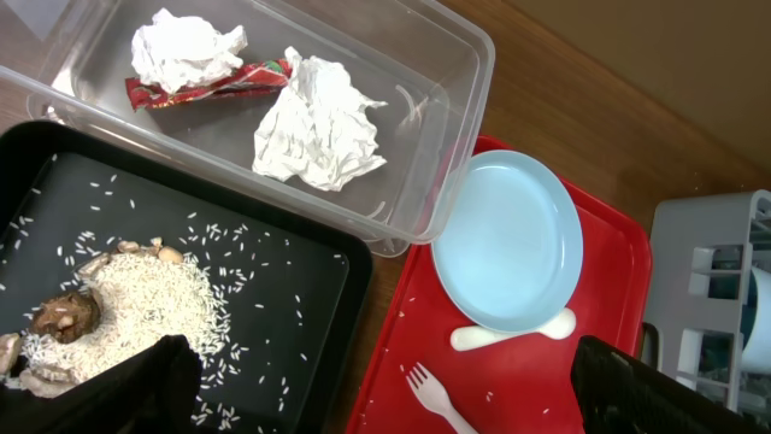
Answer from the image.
Is the tray @ (x=504, y=379) rightward of where the gripper currently is?
Answer: Yes.
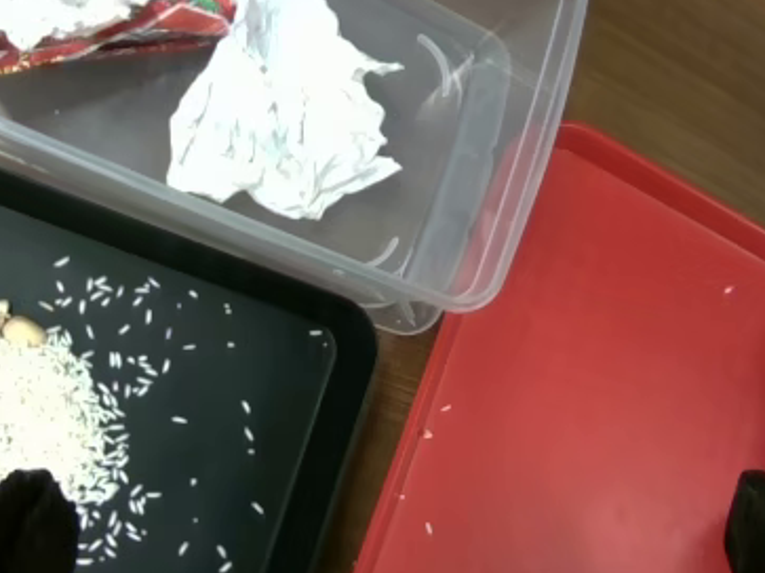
Is the small red snack wrapper @ (x=182, y=22) rightward of where the gripper currently is?
Answer: No.
